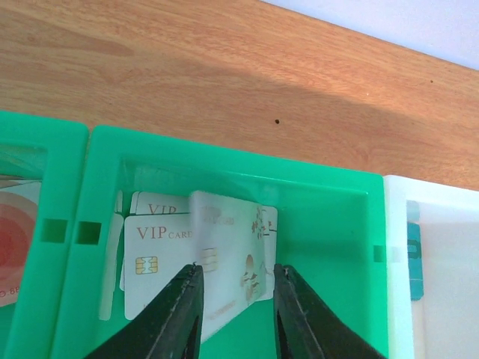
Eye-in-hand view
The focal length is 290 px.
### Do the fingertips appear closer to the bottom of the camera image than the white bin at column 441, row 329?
No.

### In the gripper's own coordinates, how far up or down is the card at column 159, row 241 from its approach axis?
Move the gripper 3.2cm down.

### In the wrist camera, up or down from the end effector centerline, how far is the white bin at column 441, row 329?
You need 11.4cm down.

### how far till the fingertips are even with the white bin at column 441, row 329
That'd be 6.9cm.

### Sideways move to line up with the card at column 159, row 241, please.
Best guess: 4.5cm to the left.

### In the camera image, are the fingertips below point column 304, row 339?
No.

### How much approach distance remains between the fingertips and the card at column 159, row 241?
Approximately 6.0cm.

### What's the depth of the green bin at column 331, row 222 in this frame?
Its depth is about 14.4cm.

